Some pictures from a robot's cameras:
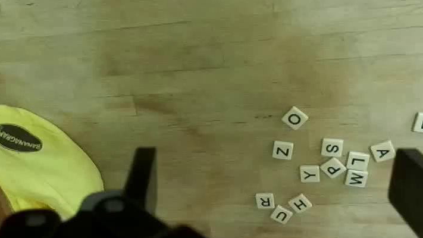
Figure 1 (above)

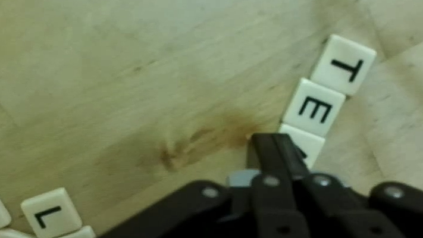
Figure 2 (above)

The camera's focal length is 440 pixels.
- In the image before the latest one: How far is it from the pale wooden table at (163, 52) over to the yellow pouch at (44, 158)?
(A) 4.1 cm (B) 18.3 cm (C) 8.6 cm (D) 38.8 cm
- B
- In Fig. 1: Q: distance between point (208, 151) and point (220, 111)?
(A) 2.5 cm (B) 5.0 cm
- B
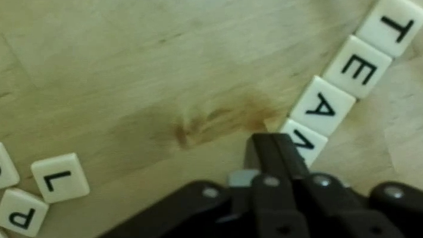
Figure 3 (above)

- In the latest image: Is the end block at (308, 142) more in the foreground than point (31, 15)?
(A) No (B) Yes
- A
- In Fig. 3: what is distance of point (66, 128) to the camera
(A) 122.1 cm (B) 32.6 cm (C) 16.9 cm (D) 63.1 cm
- C
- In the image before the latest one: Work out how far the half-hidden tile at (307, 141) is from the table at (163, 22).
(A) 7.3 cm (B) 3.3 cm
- A
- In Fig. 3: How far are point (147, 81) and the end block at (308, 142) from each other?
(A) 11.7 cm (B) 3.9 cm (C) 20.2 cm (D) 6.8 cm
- D
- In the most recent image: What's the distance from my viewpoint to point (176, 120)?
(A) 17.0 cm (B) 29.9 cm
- A
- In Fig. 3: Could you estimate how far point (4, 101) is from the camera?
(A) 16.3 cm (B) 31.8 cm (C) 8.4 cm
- A
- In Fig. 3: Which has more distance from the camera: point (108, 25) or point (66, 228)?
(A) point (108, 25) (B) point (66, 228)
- B
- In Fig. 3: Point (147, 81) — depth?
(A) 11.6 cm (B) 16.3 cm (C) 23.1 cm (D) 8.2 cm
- B
